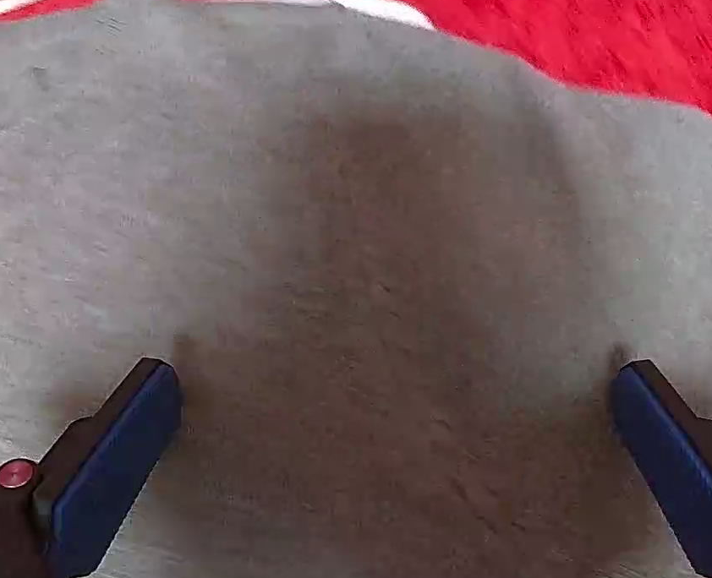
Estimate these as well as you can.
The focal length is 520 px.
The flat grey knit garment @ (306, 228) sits 13.3 cm from the camera.
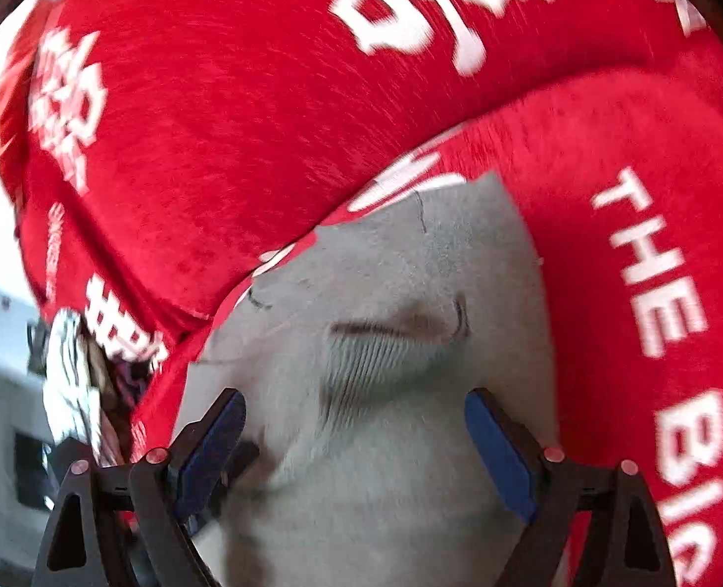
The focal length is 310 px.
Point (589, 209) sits 12.6 cm from the camera.
